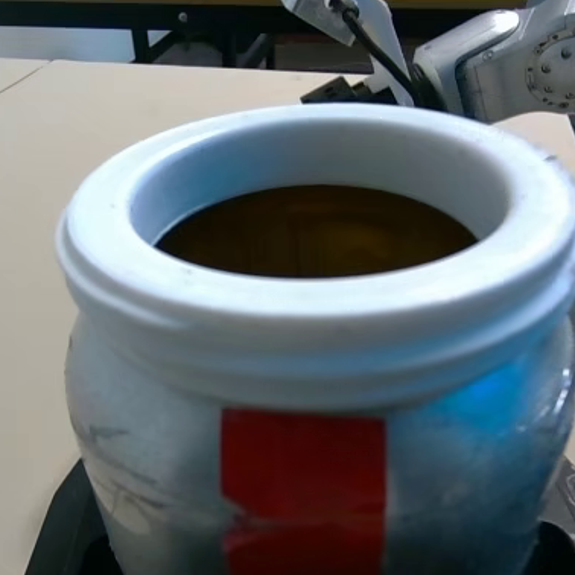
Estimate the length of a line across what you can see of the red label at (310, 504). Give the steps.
True span ~ 1.5 cm
Edge pixels: (238, 504), (384, 504)
Span in the image = 384 - 238 = 146 px
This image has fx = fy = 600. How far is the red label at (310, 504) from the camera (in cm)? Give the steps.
Distance = focal length * true span / span in the image = 600 * 1.5 / 146 = 6.2 cm
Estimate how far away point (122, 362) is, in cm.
6.2
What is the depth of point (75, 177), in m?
0.502
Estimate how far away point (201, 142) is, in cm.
8.1
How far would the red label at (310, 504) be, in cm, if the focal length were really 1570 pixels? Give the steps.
Distance = focal length * true span / span in the image = 1570 * 1.5 / 146 = 16.1 cm
